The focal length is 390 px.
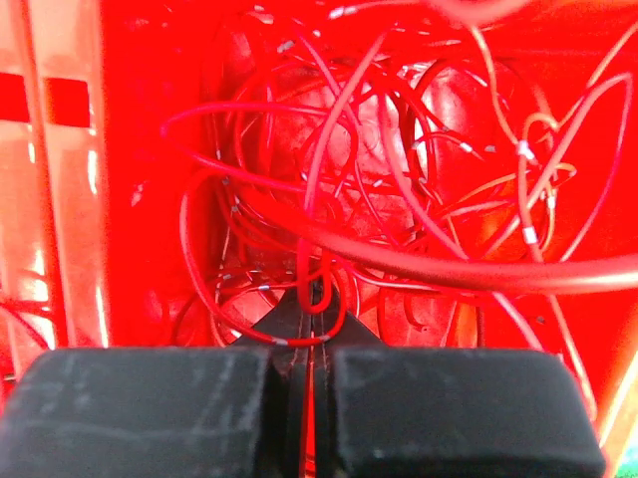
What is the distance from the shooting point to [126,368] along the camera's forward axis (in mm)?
34

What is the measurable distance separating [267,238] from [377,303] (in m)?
0.055

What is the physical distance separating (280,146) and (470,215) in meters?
0.078

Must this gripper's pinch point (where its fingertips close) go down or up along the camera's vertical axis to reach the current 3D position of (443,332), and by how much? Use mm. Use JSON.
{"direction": "down", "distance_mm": 23}

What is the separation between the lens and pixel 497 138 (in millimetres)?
148

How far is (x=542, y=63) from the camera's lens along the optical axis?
0.440ft

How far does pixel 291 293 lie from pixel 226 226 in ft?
0.154

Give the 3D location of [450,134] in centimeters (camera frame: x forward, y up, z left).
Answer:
(14.5, 3.9, -4.8)

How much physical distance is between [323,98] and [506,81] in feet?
0.220

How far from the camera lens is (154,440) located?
0.030 m

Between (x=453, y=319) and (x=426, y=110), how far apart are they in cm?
8.7

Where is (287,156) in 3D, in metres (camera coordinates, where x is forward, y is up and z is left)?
(0.147, 0.031, 0.012)

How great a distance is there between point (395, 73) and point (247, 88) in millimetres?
52

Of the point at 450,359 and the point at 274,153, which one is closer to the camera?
the point at 450,359

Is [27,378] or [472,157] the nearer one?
[27,378]

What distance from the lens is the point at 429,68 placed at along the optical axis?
0.449 feet

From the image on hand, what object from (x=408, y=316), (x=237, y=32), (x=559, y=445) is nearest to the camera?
(x=559, y=445)

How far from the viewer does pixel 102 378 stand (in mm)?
33

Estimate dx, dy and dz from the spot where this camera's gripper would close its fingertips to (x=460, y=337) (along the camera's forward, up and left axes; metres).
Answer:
(0.020, -0.025, -0.063)

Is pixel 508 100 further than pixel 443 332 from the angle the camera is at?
No

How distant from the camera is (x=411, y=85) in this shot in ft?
0.461

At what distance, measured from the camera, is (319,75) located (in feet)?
0.450

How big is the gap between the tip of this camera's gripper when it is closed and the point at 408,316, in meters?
0.046

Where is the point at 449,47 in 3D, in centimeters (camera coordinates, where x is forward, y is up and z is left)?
(13.2, 6.5, -4.4)

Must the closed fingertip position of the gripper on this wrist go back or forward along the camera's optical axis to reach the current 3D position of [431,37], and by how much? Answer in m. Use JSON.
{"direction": "back", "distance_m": 0.022}

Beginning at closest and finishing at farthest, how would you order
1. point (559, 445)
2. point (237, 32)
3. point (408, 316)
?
1. point (559, 445)
2. point (237, 32)
3. point (408, 316)

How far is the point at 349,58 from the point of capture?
133mm
